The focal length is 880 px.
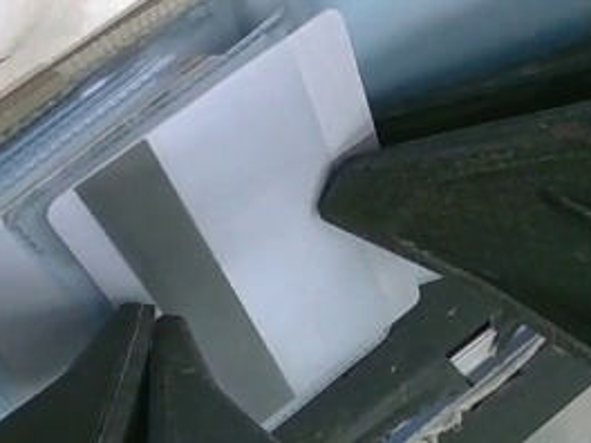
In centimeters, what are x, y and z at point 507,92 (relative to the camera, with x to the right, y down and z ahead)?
(3.5, -2.2, 15.5)

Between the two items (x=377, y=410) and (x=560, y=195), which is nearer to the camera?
(x=560, y=195)

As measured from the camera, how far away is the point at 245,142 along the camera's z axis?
146 mm

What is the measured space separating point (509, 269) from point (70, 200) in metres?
0.077

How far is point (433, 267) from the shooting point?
160mm

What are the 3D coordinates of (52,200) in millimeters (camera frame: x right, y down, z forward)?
(-37, -3, 129)

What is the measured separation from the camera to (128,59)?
0.131 m

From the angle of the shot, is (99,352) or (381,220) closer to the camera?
(99,352)

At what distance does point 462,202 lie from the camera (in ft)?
0.493

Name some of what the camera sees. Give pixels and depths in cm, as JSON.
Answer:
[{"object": "white card", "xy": [245, 204], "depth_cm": 15.3}]

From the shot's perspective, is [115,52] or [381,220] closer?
[115,52]

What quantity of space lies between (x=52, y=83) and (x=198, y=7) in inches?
1.00

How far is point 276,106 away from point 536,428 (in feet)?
0.710

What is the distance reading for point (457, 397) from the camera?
10.50 inches

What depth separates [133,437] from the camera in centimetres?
9.8

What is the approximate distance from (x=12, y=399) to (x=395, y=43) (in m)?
0.089

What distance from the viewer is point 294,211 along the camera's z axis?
0.160 meters

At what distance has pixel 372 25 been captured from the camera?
0.492 feet
